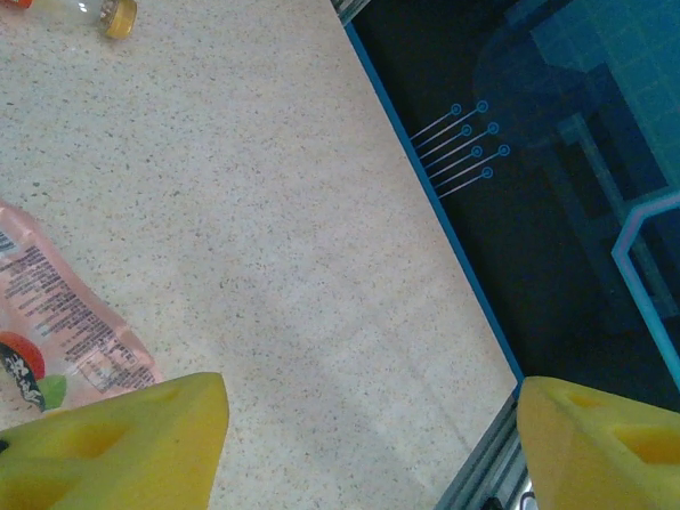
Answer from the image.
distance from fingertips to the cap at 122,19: 44.6 cm
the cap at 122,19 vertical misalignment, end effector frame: 6.6 cm up
